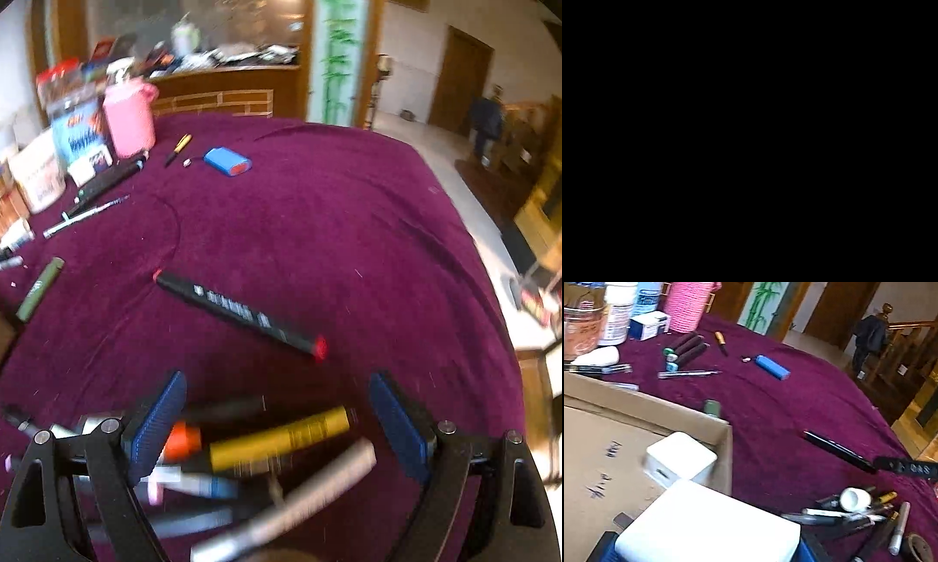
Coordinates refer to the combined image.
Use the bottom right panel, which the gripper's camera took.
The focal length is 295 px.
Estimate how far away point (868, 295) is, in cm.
403.9
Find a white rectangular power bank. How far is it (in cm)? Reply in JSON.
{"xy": [710, 555], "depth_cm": 9.5}
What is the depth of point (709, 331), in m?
0.629
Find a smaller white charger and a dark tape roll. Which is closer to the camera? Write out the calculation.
Smaller white charger: pixel (680, 460), depth ≈ 25.1 cm
Dark tape roll: pixel (918, 552), depth ≈ 30.5 cm
Depths: 25.1 < 30.5
Closer to the camera: smaller white charger
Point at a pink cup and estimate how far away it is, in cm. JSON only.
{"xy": [690, 298], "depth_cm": 50.7}
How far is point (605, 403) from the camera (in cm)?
28.8
